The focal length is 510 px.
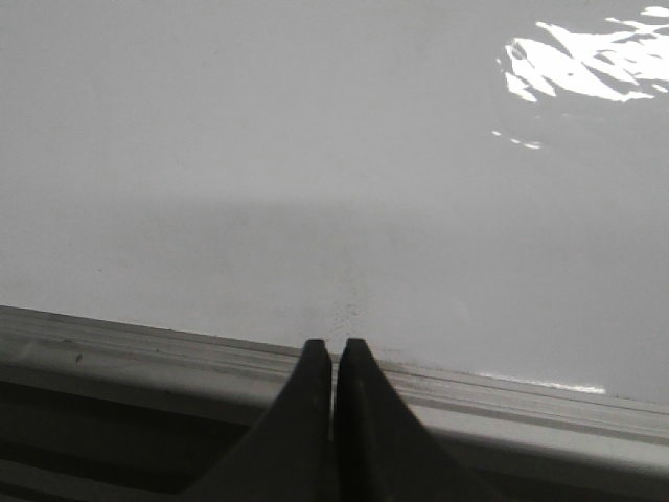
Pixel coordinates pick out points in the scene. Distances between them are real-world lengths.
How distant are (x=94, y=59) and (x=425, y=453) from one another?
210 millimetres

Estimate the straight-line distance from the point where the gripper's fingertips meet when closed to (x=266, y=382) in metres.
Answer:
0.053

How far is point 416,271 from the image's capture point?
18.3 centimetres

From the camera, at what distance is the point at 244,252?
0.191m

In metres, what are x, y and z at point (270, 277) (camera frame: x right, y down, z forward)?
(-0.024, 0.017, 0.187)

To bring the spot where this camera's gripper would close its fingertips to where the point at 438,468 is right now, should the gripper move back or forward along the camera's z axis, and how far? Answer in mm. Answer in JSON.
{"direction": "back", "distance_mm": 48}

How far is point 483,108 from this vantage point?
0.187m

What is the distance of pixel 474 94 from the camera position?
0.618 feet

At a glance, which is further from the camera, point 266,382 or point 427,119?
point 427,119

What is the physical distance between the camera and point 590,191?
0.176 m

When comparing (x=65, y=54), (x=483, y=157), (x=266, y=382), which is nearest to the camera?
(x=266, y=382)

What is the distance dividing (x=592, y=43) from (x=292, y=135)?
112 millimetres

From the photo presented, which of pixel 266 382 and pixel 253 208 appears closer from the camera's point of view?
pixel 266 382

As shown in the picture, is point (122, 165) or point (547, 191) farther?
point (122, 165)

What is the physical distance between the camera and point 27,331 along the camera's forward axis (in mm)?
184

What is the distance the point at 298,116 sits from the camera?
0.655 ft

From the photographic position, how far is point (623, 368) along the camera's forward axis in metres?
0.165

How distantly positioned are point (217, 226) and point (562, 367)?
0.129 meters

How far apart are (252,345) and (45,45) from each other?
159 mm

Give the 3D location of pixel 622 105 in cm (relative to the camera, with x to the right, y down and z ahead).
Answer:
(9.8, -4.3, 17.8)

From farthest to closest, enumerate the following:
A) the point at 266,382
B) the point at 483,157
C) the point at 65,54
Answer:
the point at 65,54 → the point at 483,157 → the point at 266,382

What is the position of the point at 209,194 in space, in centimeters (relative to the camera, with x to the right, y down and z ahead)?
(-4.9, -1.4, 20.0)

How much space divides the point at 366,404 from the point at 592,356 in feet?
0.373

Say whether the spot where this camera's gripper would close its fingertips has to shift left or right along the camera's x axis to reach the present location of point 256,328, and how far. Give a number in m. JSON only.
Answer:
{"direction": "left", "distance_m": 0.027}

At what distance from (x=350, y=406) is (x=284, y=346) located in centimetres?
8.7

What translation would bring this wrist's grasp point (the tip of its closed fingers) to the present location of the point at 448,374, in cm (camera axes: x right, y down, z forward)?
(3.7, 1.4, 5.1)

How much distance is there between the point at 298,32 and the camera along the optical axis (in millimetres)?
204
